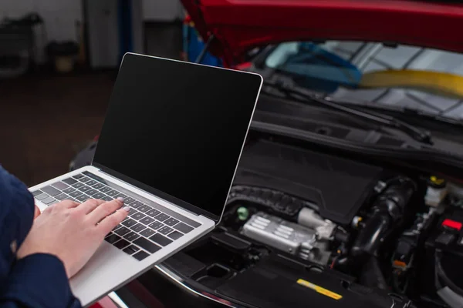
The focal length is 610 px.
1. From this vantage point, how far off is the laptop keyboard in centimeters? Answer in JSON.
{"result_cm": 94.7}
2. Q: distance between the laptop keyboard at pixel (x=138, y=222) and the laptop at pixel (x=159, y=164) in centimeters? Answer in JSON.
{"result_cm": 10.8}
